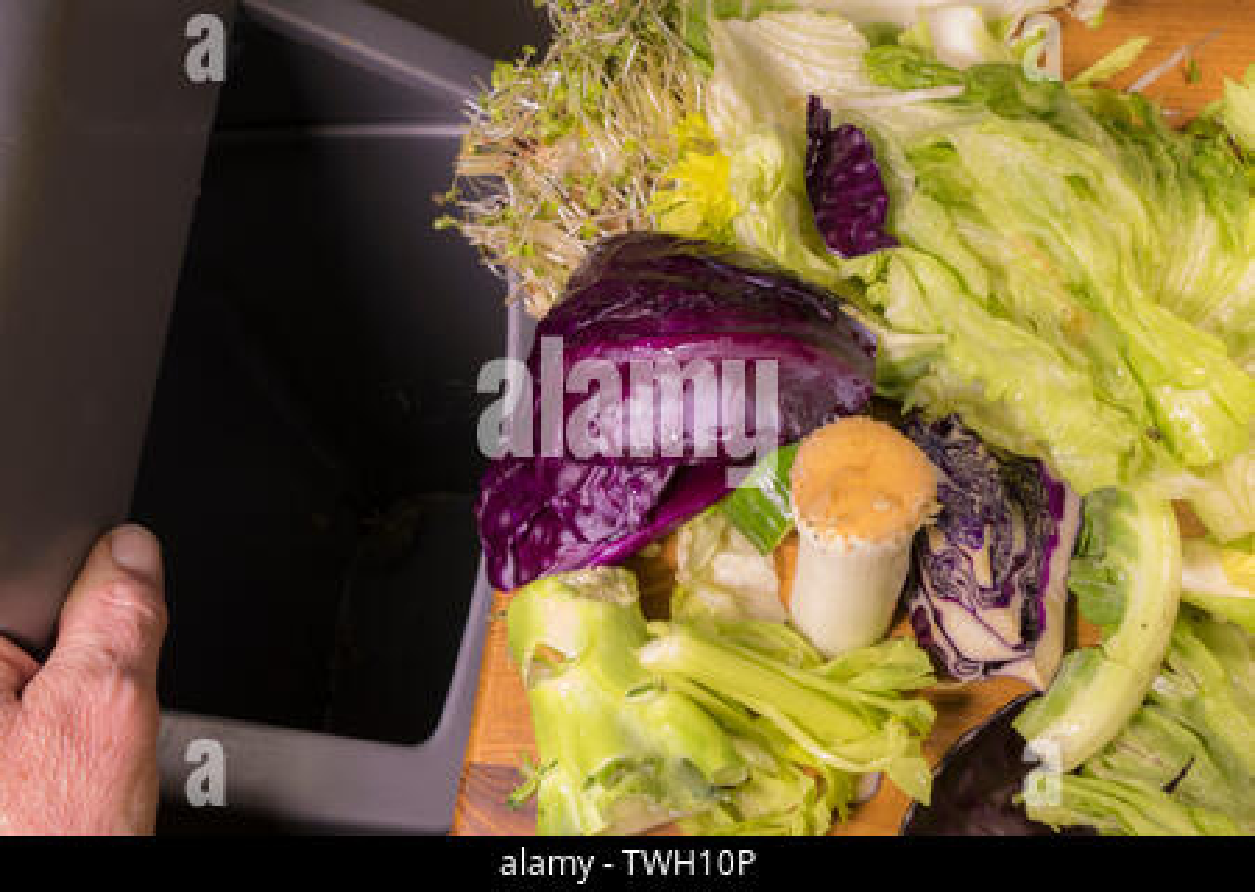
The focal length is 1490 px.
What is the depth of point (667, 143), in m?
0.538
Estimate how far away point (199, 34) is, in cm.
55.3
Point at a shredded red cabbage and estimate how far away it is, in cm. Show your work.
Pixel: (991, 558)
Edges: (966, 427), (1002, 673)
Span in pixels = √((1002 − 966)² + (673 − 427)²) = 249 px
Actual span ≈ 7.9 cm
Depth = focal length × actual span / span in pixels = 1490 × 7.9 / 249 = 47.3 cm
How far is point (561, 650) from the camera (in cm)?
46.3
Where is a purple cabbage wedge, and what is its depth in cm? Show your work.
Pixel: (673, 447)
Edges: (483, 547), (801, 282)
Span in pixels = √((801 − 483)² + (547 − 282)²) = 414 px
Actual span ≈ 13.2 cm
Depth = focal length × actual span / span in pixels = 1490 × 13.2 / 414 = 47.5 cm
